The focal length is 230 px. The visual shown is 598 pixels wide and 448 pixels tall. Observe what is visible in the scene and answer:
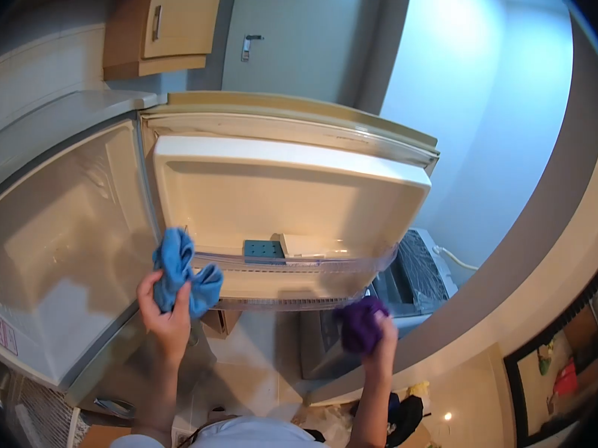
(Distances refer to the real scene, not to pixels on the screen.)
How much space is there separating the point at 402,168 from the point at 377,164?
2.09 inches

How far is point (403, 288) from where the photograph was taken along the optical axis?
29.83 inches

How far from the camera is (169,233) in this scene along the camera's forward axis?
0.253m

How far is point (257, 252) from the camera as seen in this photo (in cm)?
41.2

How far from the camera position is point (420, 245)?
911mm

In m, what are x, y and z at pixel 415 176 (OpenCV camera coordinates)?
(0.200, -0.079, 0.349)

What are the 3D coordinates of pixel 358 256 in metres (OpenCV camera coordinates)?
(0.135, 0.073, 0.502)

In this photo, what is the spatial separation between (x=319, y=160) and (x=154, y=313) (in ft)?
1.000

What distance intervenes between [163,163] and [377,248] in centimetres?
43.0

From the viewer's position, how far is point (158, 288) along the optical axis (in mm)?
237

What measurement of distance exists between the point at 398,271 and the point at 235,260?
0.670 meters

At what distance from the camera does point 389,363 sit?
12.72 inches

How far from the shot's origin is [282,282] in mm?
545

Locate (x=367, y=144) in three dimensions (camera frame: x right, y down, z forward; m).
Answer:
(0.109, -0.126, 0.339)

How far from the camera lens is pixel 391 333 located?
0.336 m

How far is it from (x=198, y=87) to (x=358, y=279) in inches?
45.16

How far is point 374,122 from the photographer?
0.347m
